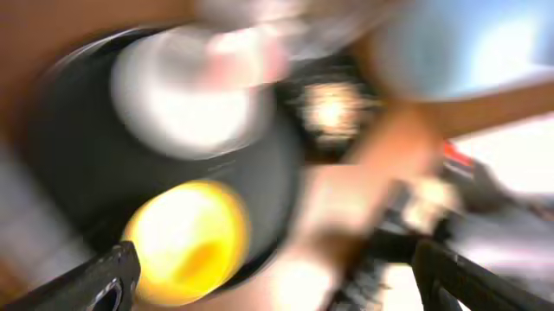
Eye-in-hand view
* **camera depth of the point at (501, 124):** 76.8 cm
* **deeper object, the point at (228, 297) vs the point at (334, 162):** the point at (334, 162)
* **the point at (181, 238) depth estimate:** 34.2 cm
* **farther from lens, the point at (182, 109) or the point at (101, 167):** the point at (182, 109)
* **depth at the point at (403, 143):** 71.5 cm
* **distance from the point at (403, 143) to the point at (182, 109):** 56.2 cm
